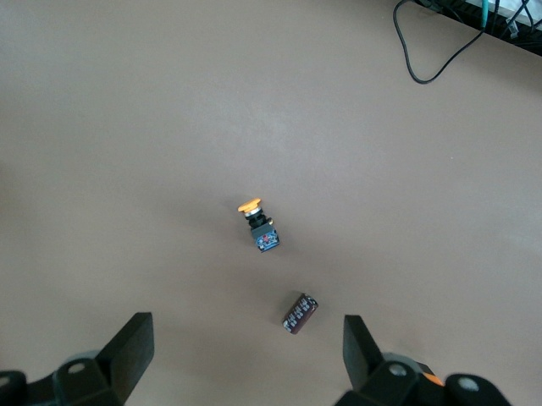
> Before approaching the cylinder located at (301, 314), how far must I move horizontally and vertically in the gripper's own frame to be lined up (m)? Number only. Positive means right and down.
(0.059, 0.157)
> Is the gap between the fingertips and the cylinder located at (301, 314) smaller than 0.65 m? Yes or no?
yes
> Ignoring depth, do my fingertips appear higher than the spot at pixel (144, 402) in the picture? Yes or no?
yes
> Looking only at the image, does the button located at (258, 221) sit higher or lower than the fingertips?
higher
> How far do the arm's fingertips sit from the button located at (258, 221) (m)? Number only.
0.347
